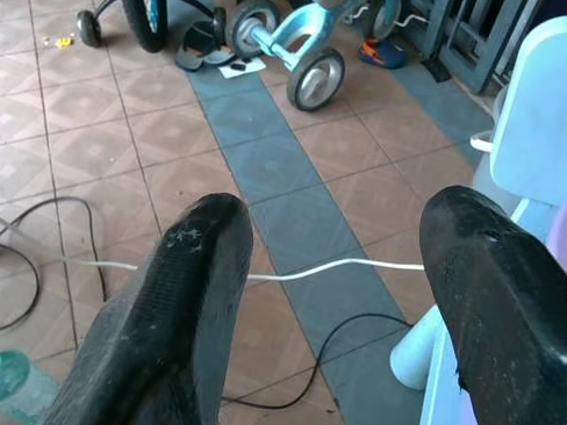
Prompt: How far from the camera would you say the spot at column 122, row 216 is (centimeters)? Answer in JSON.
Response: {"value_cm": 102.8}

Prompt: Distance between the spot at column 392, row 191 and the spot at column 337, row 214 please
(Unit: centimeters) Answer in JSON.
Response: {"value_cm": 14.8}

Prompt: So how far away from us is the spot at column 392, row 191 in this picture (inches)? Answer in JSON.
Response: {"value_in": 42.5}

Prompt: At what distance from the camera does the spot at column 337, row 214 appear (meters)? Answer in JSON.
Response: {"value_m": 1.039}

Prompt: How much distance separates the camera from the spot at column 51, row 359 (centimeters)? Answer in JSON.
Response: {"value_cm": 86.4}

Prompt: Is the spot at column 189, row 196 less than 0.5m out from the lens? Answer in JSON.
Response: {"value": false}

